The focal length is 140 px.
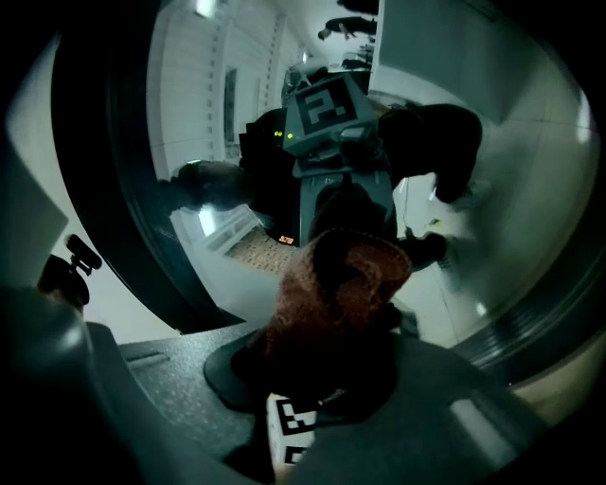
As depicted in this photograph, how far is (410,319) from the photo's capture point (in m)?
0.61
